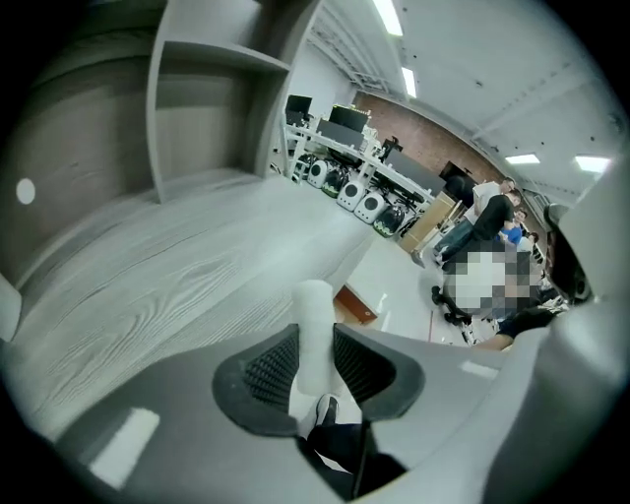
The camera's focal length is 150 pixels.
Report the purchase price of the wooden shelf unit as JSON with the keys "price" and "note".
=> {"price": null, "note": "The photo can't show what the shelf unit cost."}
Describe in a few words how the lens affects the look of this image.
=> Strong fisheye distortion with dark corners
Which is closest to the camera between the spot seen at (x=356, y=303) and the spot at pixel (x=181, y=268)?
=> The spot at pixel (x=181, y=268)
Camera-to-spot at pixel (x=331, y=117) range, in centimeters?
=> 180.3 cm
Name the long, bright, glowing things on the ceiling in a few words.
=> Ceiling light fixtures
